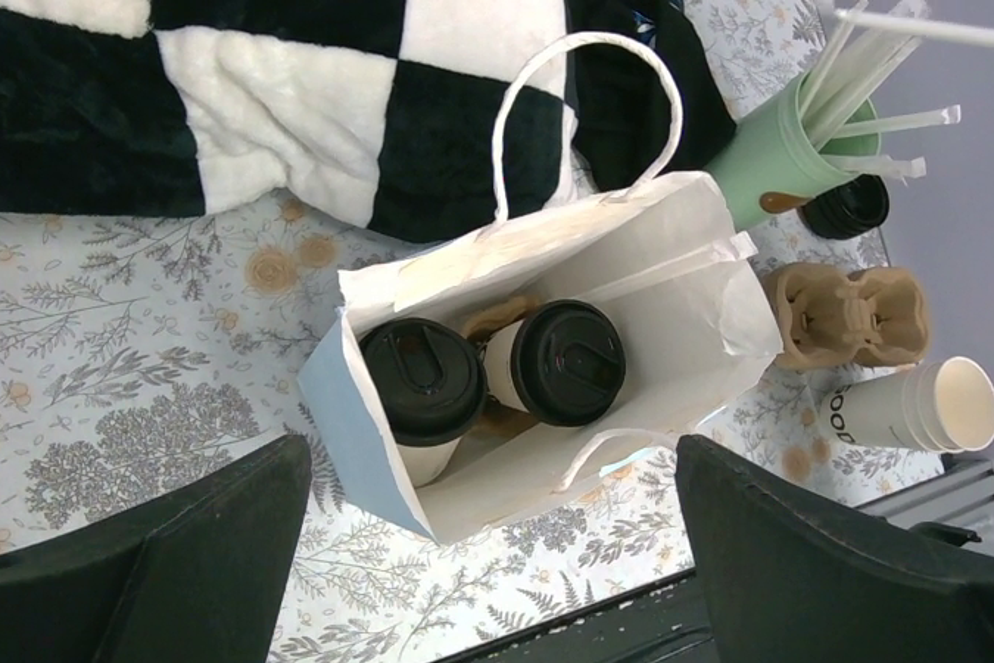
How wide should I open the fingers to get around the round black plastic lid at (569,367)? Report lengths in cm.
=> Approximately 8.3 centimetres.
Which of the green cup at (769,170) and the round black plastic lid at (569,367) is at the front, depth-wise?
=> The round black plastic lid is nearer.
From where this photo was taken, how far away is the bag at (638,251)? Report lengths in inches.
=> It's 16.0 inches away.
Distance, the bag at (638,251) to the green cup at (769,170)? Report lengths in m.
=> About 0.272 metres, straight-line.
